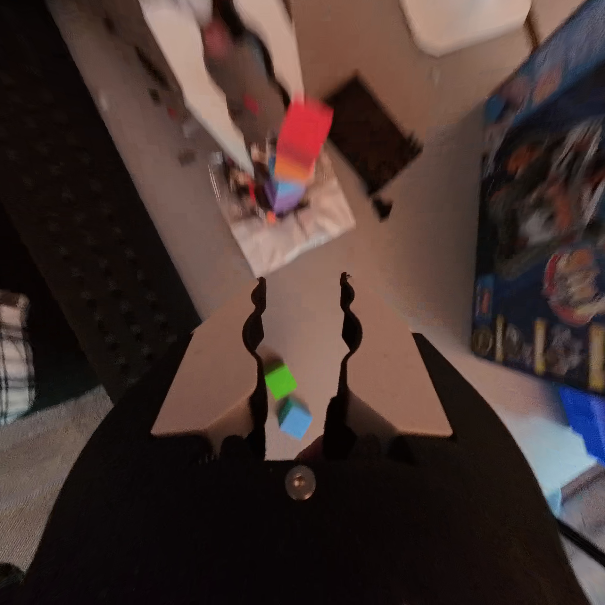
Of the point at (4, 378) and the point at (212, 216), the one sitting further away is the point at (4, 378).
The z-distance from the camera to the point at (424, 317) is 0.306 m.
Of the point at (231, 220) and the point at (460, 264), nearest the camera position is the point at (231, 220).
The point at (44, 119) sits 0.219 m from the camera.
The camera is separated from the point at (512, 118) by 0.274 m.
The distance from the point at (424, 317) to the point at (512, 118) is 0.229 m.
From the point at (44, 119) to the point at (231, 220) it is 0.167 m.
